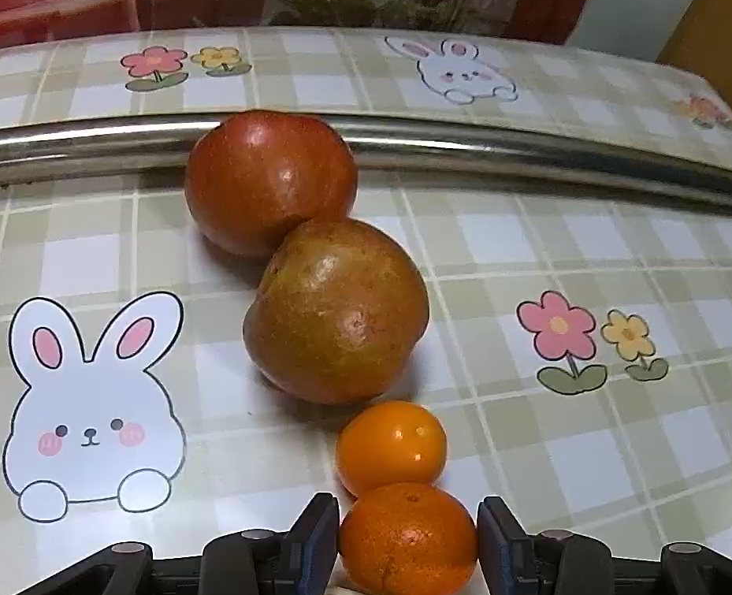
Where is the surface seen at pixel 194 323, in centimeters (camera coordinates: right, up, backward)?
(-6.5, -0.9, -21.7)

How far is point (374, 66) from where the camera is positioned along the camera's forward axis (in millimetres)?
351

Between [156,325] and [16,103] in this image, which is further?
[16,103]

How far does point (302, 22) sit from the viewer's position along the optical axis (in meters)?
0.555

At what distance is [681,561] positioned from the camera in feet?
0.261

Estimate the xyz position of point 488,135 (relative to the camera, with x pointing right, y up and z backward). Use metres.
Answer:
(0.060, 0.082, -0.283)

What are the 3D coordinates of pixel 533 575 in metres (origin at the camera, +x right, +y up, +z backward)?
(0.030, -0.050, -0.095)

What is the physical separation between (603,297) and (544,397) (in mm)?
72

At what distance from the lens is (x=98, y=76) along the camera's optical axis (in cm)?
30.0

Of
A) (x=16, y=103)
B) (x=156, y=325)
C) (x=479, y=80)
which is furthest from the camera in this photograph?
(x=479, y=80)

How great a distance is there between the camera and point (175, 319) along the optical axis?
21.6 centimetres

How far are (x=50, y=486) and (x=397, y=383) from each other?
13.1 centimetres

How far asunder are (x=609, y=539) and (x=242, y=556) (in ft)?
0.528

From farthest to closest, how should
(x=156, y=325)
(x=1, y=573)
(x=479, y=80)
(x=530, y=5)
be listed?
(x=530, y=5) > (x=479, y=80) > (x=156, y=325) > (x=1, y=573)

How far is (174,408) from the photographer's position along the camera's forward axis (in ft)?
0.641

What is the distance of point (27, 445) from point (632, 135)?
0.397m

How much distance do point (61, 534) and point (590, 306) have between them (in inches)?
9.46

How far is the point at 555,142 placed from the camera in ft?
0.962

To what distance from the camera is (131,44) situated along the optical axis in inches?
12.83

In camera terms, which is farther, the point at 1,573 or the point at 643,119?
the point at 643,119

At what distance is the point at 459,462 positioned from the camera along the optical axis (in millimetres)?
204

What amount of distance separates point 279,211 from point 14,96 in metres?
0.205

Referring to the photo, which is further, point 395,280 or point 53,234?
point 53,234
